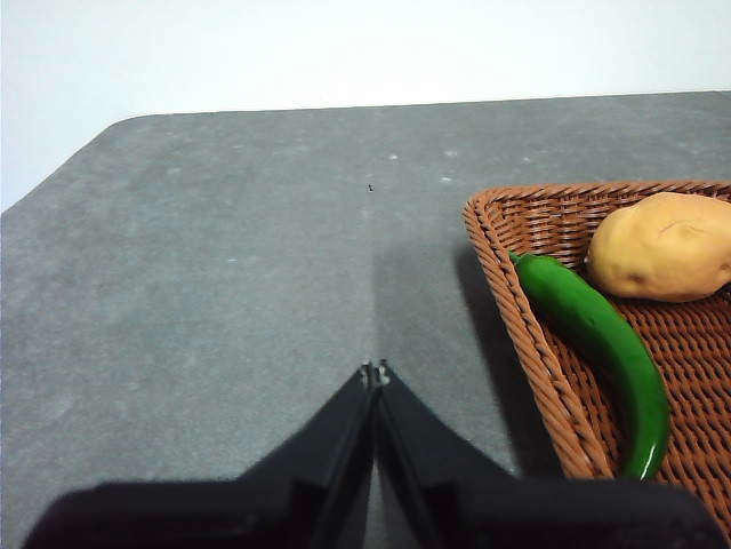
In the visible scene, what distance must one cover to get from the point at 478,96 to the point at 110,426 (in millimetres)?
646

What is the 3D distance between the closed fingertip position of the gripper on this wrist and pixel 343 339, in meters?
0.189

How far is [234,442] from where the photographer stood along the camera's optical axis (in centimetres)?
25.8

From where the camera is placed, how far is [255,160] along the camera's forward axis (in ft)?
1.883

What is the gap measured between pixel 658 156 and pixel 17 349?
23.45 inches

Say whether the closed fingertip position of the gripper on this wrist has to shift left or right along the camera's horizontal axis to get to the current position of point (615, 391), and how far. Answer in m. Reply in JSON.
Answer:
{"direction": "right", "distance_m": 0.116}

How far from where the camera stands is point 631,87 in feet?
2.470

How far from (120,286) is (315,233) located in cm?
15.2

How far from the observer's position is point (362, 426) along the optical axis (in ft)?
0.346

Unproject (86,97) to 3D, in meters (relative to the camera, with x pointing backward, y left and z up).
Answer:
(-0.703, 0.388, 0.239)

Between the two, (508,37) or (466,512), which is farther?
(508,37)

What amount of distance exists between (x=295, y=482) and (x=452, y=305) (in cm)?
29.5

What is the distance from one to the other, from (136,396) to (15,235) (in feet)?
0.840

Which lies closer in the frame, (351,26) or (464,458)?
(464,458)

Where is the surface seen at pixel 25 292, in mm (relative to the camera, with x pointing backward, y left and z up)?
(-371, 248, -12)

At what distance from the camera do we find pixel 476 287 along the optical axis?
36.3cm

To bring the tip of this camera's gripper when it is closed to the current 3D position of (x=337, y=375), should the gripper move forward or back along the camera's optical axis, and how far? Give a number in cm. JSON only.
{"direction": "forward", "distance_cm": 16.2}

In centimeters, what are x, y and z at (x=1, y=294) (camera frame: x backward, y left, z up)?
(-36.9, 26.4, -1.4)

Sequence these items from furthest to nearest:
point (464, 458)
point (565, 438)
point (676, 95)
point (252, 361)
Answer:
point (676, 95) → point (252, 361) → point (565, 438) → point (464, 458)

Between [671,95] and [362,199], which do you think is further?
[671,95]

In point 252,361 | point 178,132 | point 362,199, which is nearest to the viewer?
point 252,361

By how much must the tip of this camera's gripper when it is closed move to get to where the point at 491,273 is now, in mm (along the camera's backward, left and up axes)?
(-134, -60, 28)

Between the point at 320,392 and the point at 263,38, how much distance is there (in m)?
0.557

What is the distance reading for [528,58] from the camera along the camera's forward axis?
721mm

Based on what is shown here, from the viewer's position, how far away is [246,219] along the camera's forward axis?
0.457 m

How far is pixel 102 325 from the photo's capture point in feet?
1.108

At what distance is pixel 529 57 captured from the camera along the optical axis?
0.720 meters
